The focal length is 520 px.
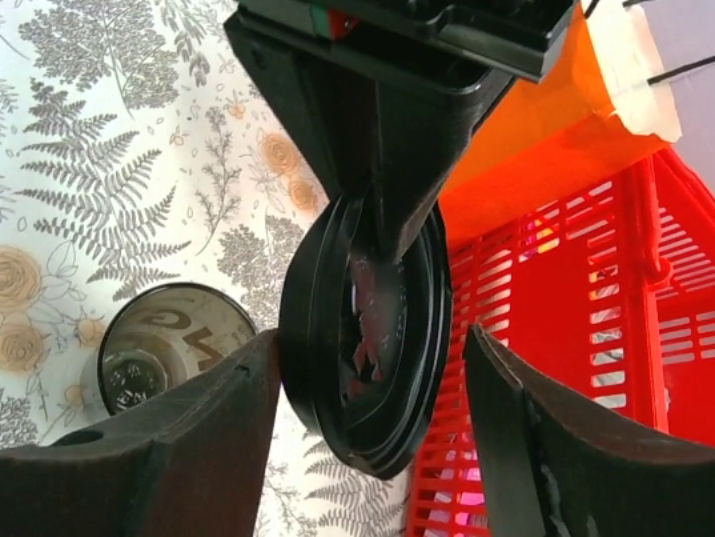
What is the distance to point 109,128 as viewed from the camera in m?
0.376

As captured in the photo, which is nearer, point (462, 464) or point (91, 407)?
point (91, 407)

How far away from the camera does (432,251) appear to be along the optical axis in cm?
19.0

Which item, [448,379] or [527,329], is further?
[448,379]

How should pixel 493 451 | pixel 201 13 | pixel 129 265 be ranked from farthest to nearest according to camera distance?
pixel 201 13 > pixel 129 265 > pixel 493 451

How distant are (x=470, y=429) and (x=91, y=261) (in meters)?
0.307

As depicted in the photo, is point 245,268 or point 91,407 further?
point 245,268

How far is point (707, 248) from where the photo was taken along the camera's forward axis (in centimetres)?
51.6

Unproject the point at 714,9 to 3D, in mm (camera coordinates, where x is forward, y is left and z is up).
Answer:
(553, -389, 282)

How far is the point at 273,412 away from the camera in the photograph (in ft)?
0.459

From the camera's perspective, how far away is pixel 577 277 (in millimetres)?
391

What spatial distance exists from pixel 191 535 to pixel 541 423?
0.057 m

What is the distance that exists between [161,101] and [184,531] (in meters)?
0.393

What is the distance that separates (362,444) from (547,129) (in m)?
0.241

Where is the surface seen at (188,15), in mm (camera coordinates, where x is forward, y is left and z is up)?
(448, 143, 214)

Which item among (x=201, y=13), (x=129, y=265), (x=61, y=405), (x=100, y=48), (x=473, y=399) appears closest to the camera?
(x=473, y=399)

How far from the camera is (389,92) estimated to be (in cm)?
10.7

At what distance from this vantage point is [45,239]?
1.084 ft

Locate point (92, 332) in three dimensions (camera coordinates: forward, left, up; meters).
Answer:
(0.333, 0.166, -0.040)

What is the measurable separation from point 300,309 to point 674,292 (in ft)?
1.954

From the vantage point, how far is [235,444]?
0.336ft

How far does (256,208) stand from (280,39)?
1.083 ft

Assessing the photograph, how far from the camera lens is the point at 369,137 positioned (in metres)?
0.150
